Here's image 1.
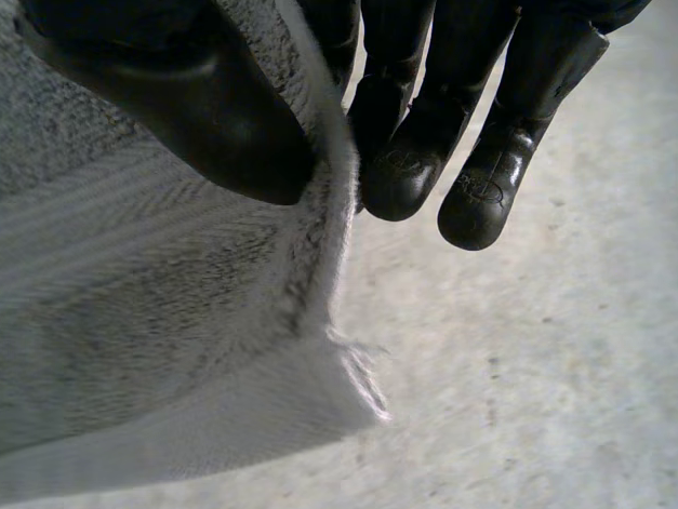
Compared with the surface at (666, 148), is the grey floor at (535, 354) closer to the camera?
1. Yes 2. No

1

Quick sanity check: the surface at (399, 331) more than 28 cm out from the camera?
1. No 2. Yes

2

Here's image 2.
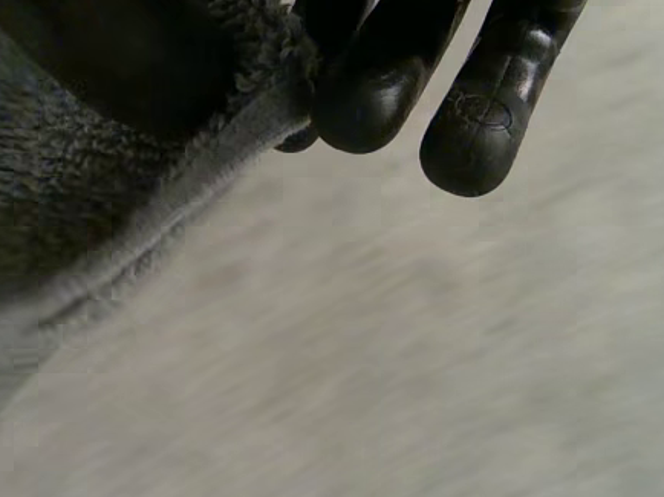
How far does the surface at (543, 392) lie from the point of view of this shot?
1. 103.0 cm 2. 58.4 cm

2

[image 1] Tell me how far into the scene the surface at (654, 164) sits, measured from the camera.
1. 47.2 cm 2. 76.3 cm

2

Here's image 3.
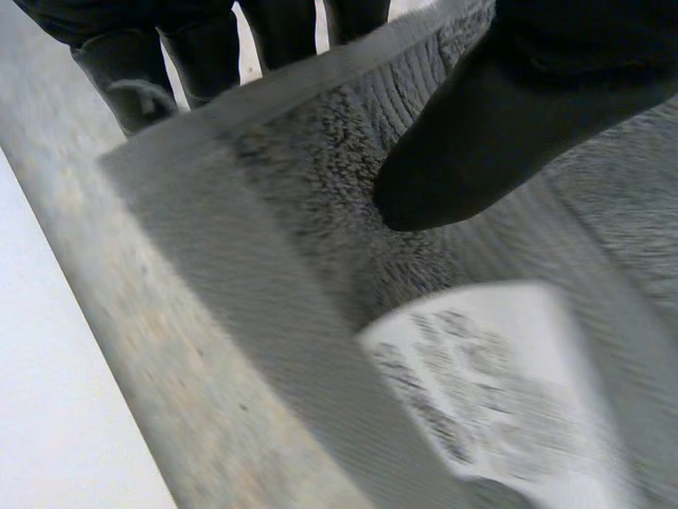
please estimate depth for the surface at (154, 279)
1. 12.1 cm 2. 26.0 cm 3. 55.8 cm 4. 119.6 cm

3

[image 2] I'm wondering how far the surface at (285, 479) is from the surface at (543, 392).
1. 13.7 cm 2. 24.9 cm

2

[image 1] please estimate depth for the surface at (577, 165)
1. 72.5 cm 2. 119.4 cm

1

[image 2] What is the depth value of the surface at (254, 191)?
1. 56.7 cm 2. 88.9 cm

1

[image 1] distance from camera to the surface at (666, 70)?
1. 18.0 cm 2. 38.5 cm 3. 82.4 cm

3

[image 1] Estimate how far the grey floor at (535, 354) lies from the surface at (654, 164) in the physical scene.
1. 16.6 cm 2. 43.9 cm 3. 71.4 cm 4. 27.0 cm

2

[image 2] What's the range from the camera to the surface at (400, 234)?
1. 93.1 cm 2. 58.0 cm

2

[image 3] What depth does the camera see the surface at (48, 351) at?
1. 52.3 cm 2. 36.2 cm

1

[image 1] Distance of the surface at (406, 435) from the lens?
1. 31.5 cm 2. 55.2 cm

2

